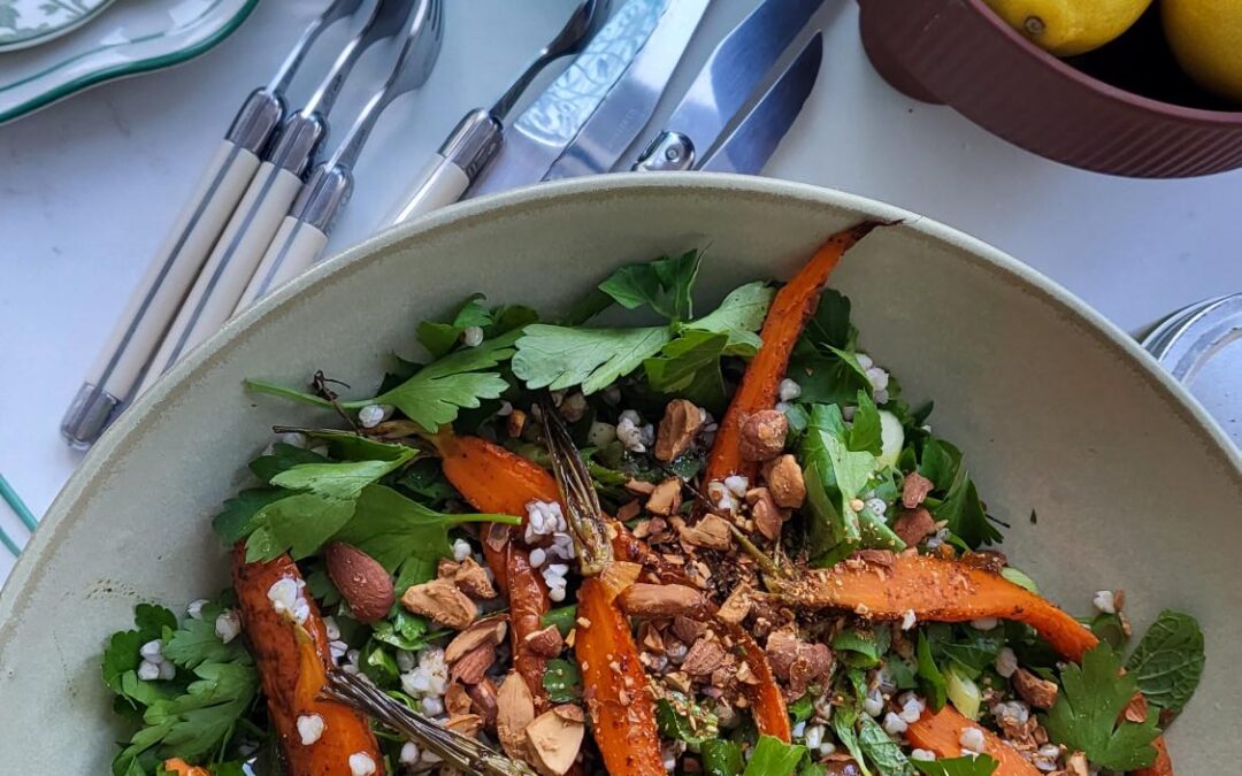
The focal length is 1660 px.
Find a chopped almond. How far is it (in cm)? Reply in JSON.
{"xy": [661, 600], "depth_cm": 44.0}
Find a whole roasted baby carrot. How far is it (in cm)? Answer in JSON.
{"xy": [932, 596], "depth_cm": 45.9}
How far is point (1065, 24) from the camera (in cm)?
43.3
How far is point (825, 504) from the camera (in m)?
0.447
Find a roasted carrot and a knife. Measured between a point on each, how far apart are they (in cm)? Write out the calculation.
Roasted carrot: pixel (530, 484), depth ≈ 44.9 cm
Knife: pixel (769, 117), depth ≈ 49.6 cm
Gap in the image plane ≈ 12.7 cm
Depth gap = 49.6 - 44.9 = 4.7 cm
Distance = sqrt(gap in the image plane^2 + depth gap^2) = sqrt(12.7^2 + 4.7^2) = 13.5 cm
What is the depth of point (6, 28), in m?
0.474
